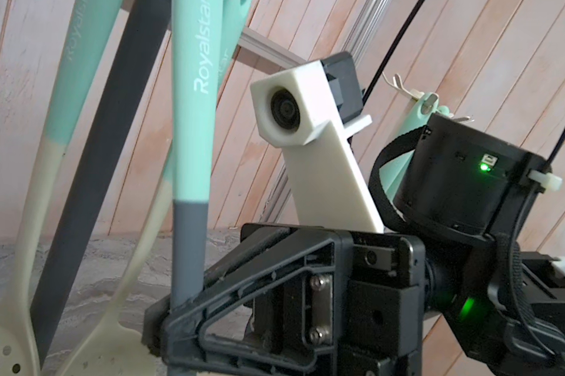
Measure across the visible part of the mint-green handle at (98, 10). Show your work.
Real size ≈ 1.8 cm
Opposite edges: (74, 3), (116, 16)
Size in the image = sqrt((116 - 74)^2 + (16 - 3)^2) = 44 px
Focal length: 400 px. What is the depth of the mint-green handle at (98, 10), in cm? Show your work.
Distance from the camera = focal length * real size / size in the image = 400 * 1.8 / 44 = 16.4 cm
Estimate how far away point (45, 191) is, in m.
0.197
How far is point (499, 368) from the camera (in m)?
0.222
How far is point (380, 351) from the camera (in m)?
0.162
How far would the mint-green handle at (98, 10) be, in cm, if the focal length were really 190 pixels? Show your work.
Distance from the camera = focal length * real size / size in the image = 190 * 1.8 / 44 = 7.8 cm
